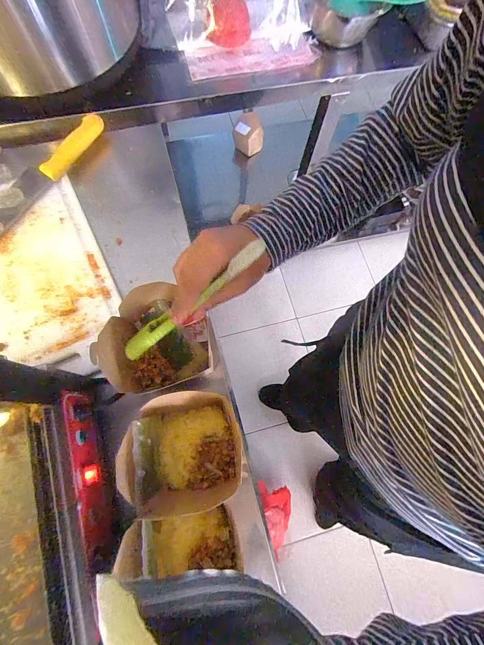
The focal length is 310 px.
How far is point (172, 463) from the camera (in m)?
0.330
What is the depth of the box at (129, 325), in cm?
39.7
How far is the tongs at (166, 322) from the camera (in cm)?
33.2
